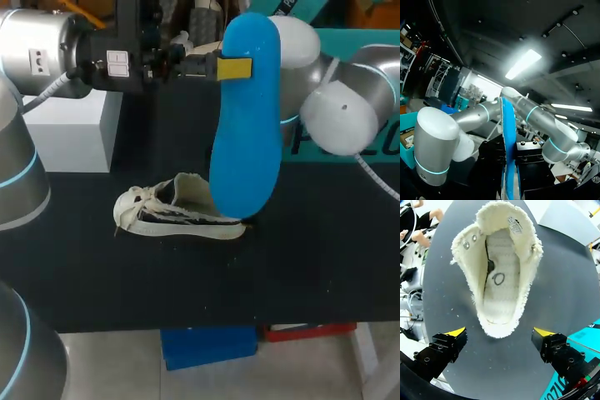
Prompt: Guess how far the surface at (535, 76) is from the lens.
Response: 313 cm

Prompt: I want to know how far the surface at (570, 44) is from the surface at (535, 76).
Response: 198 cm

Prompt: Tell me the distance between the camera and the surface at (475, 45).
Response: 315 cm

